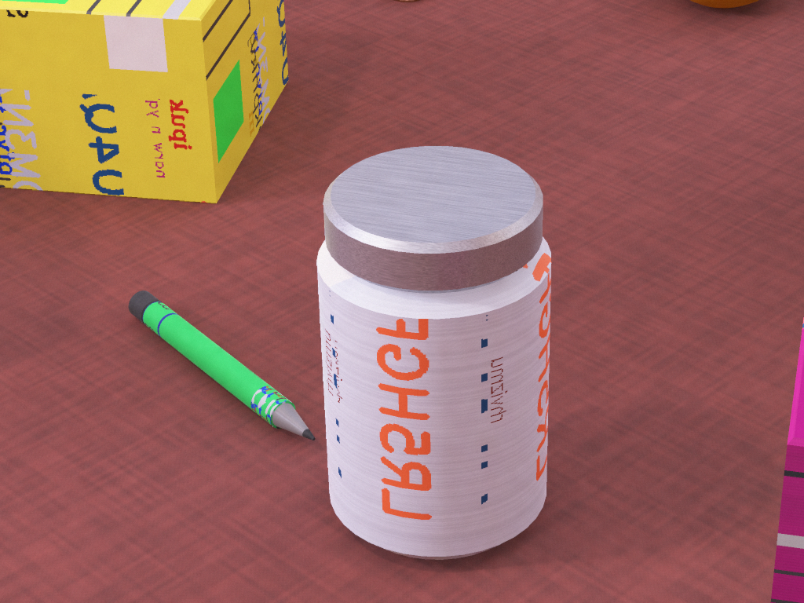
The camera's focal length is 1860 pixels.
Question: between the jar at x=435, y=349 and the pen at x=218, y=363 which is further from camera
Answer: That would be the pen.

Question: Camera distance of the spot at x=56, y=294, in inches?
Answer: About 26.0 inches.

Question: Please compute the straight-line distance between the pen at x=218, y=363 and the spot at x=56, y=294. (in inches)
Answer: The distance is about 3.4 inches.

